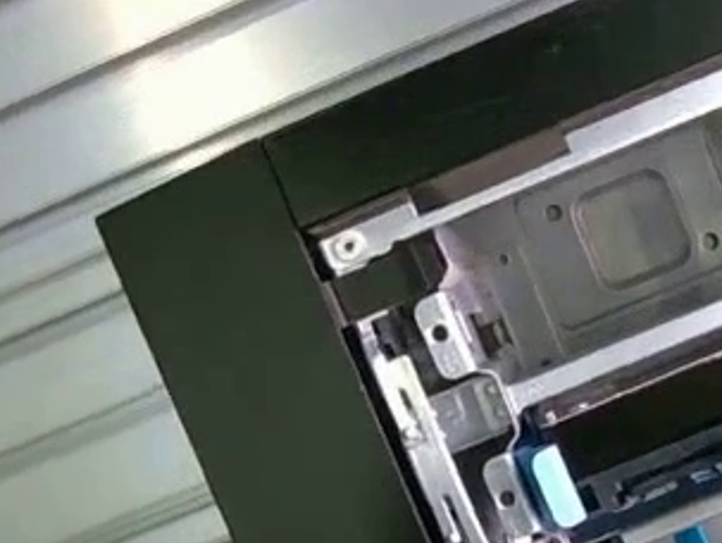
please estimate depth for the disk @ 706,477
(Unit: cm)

18.9 cm

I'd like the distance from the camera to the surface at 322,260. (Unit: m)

0.184 m

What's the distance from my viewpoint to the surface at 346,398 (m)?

0.178 m

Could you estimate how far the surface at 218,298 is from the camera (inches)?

7.2 in

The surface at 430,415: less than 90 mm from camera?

no

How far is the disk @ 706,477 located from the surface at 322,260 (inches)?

3.6 in

